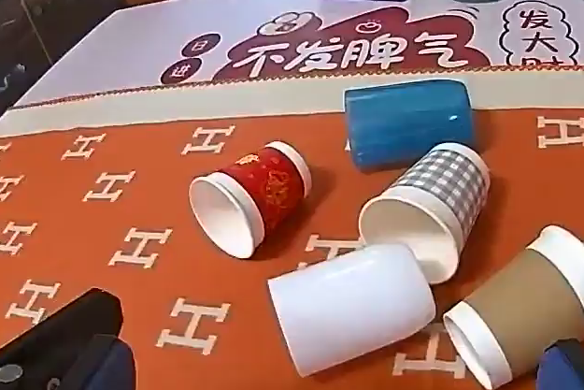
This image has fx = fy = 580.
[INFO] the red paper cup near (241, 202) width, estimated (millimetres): 60
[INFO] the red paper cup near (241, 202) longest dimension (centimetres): 9.9
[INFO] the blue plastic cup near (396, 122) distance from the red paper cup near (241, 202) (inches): 5.7
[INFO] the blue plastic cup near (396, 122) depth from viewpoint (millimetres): 469
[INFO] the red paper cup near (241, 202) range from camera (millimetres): 414
